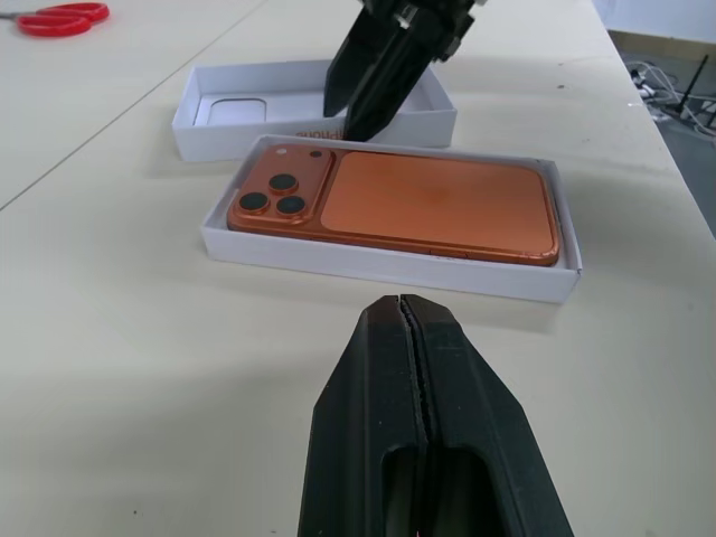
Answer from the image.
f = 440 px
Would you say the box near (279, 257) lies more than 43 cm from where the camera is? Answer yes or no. No.
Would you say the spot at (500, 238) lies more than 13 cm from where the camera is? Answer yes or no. Yes.
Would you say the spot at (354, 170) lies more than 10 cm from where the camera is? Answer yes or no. Yes.
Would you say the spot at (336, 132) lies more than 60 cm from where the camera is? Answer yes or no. No.
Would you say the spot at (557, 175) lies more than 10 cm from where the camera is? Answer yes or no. Yes.
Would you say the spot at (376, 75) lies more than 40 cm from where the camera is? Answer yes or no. No.
